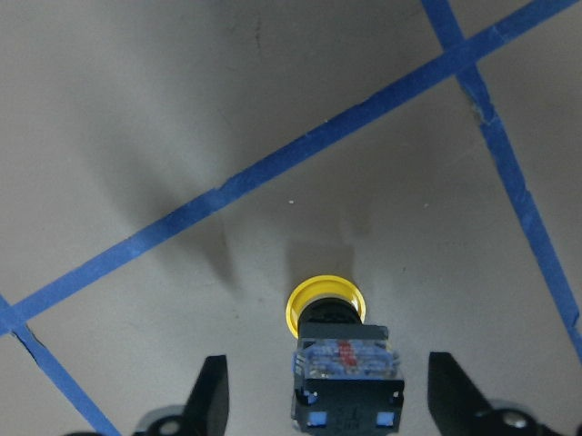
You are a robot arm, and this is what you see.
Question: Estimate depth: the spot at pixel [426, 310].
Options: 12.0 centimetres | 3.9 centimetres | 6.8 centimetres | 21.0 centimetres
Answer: 21.0 centimetres

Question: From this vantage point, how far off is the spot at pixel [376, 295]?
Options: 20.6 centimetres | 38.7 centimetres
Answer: 20.6 centimetres

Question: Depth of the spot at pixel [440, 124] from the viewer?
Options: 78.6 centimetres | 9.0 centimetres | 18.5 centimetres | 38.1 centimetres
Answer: 18.5 centimetres

